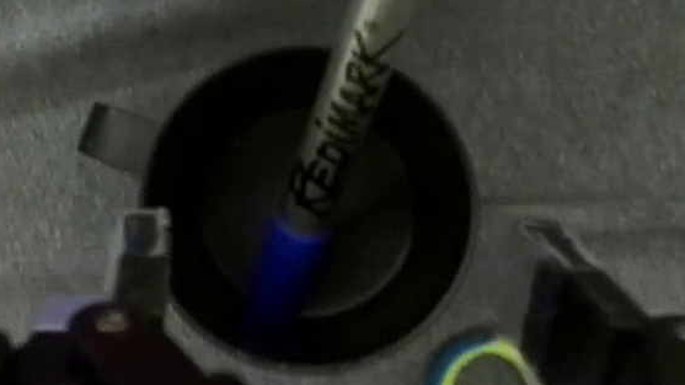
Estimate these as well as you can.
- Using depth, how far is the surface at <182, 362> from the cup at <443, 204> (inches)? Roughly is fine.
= 7
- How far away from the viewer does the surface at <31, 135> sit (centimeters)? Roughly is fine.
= 33
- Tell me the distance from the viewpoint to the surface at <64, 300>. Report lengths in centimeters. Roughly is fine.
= 33
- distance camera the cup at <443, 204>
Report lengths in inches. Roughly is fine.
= 11
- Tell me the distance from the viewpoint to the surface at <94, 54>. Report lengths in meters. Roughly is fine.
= 0.33
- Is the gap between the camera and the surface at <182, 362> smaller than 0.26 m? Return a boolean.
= True
